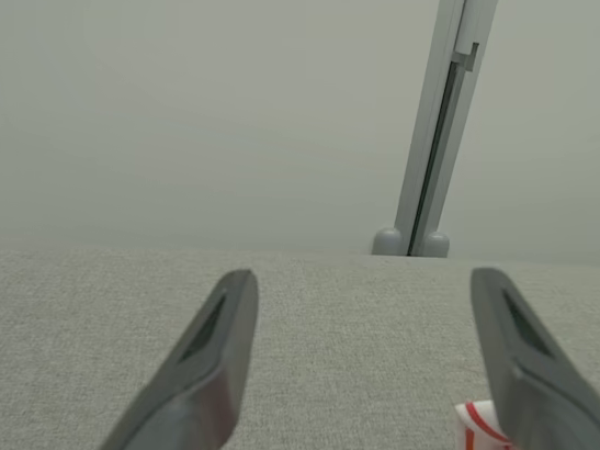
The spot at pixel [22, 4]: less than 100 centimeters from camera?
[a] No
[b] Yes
b
